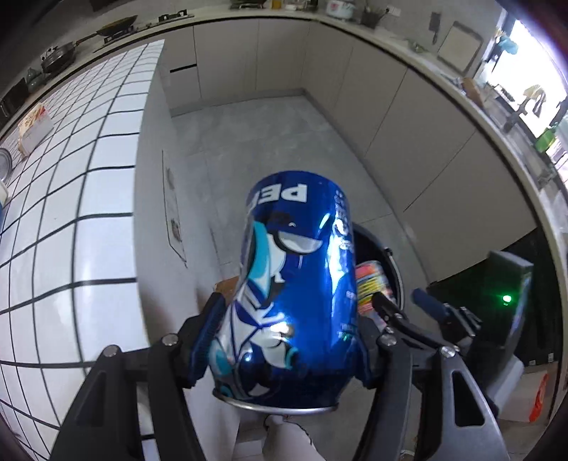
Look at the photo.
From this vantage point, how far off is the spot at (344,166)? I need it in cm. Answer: About 128.7 centimetres from the camera.
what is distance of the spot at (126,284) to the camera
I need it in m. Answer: The camera is 0.075 metres from the spot at (126,284).
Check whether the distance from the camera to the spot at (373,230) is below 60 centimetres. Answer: no
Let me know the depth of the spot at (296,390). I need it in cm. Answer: Approximately 6.5 centimetres.
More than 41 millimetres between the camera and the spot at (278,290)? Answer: yes
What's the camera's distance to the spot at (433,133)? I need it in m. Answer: 0.694 metres from the camera.
